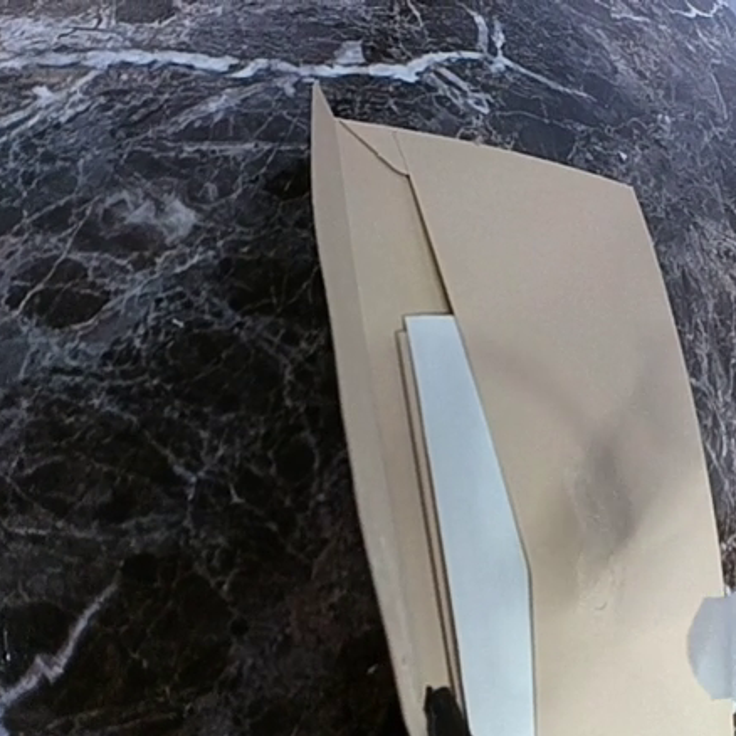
- If the photo is trimmed a little at a time from the top, which of the envelope seen at (504, 242) or the narrow white strip seen at (479, 533) gets cut off first?
= the envelope
- Which half of the picture (right or left) would you mask so that the narrow white strip seen at (479, 533) disappears?
= right
- Suppose a haze effect is added that grows stronger toward the top of the picture; which of the narrow white strip seen at (479, 533) or the envelope seen at (504, 242) looks hazier?
= the envelope
- Ignoring the half of the frame that the narrow white strip seen at (479, 533) is in, which half remains to look at, right or left?
= left
